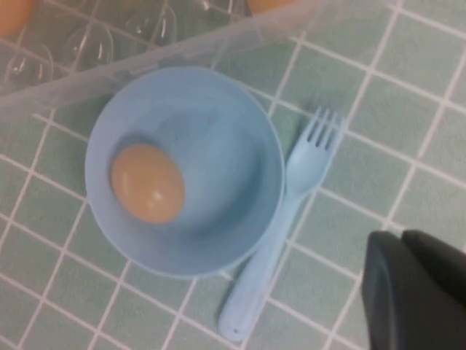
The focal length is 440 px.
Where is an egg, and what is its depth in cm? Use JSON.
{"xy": [148, 182], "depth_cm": 26.9}
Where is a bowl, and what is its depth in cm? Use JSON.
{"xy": [226, 131], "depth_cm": 29.6}
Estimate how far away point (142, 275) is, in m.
0.31
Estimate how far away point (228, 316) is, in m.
0.29
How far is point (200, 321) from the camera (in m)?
0.30
